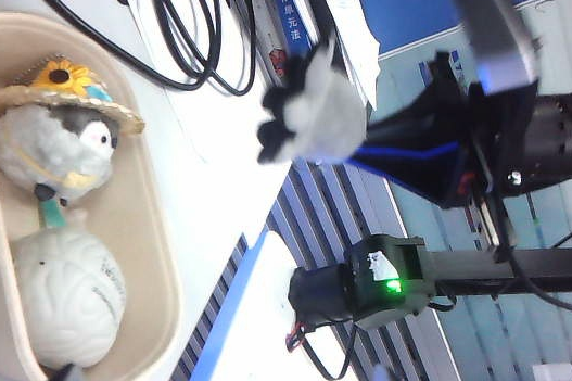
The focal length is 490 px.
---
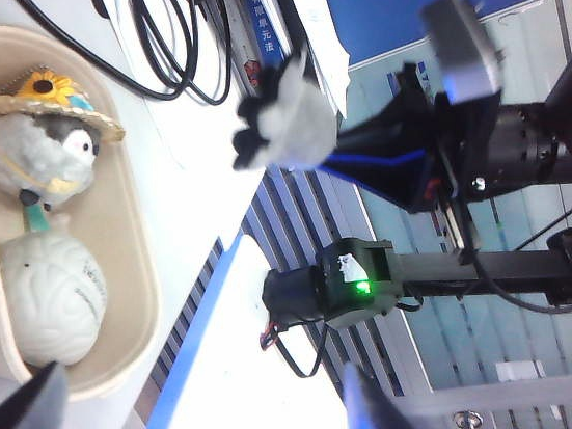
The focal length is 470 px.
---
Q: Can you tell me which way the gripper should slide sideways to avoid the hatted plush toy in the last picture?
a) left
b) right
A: b
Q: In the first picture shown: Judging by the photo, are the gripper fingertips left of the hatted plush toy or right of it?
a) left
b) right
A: b
